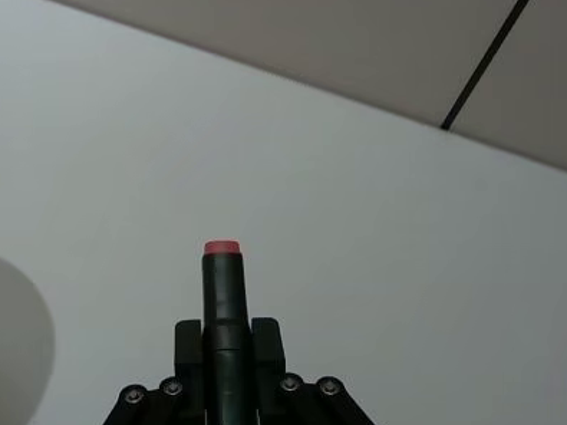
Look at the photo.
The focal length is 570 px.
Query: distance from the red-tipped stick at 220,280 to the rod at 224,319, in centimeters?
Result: around 1.2 centimeters
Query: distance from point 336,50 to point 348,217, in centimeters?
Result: around 9.3 centimeters
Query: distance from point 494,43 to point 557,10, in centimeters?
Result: around 3.0 centimeters
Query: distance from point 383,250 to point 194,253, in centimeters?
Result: around 9.2 centimeters
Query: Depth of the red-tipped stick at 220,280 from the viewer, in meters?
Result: around 0.170 meters
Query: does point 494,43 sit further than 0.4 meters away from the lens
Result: nope
